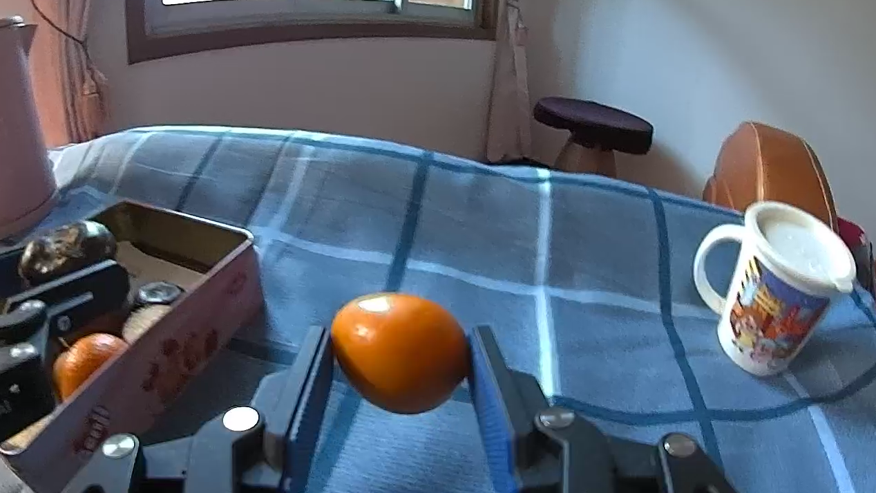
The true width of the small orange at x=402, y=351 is 1.4 in.
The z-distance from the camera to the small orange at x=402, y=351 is 4.1 in.
